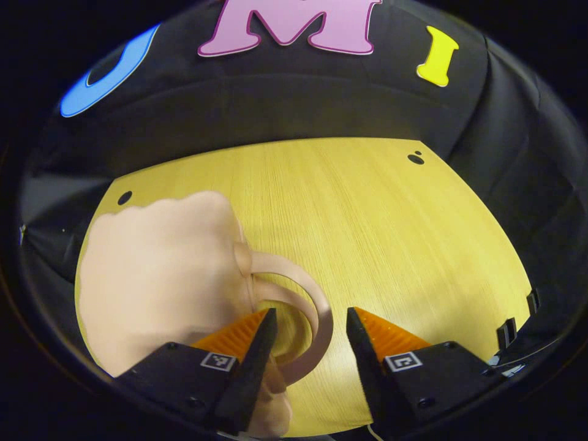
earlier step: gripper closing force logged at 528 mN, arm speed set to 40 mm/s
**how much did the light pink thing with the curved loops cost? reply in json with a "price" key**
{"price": "can't tell from the photo"}

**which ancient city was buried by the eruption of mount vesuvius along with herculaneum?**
pompeii

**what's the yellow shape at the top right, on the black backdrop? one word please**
letter

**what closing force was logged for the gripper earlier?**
the gripper's closing force was logged at 528 mN.

**Camera-to-pixel x=335, y=275 range, in centimeters? Round it. Reply in plain English.**
The photo places pixel x=335, y=275 at a depth of 31 cm.

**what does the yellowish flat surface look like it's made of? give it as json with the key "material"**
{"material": "wood"}

